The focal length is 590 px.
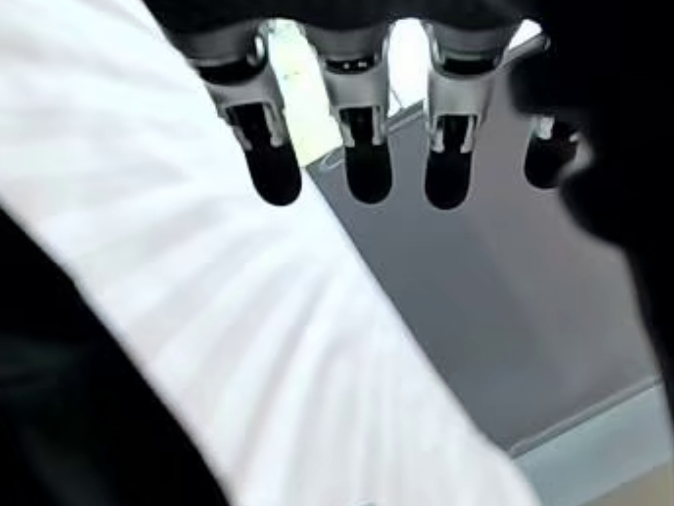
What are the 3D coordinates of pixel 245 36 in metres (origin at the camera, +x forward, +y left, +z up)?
(0.117, 0.017, 0.042)

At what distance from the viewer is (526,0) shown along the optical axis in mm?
65

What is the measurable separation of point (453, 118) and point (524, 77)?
3.72 inches

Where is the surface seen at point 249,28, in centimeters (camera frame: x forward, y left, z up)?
(11.1, 1.6, 4.1)

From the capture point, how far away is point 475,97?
0.519 ft

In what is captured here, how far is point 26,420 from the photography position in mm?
220

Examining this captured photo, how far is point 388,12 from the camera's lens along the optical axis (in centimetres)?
8.7

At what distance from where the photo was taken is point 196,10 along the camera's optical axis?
0.090 metres

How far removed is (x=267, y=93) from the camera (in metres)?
0.150

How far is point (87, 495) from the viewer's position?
0.235m

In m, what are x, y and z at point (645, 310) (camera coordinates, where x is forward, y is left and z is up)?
(0.071, -0.039, -0.007)

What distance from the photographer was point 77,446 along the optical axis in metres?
0.240

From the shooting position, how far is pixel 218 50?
0.116 meters
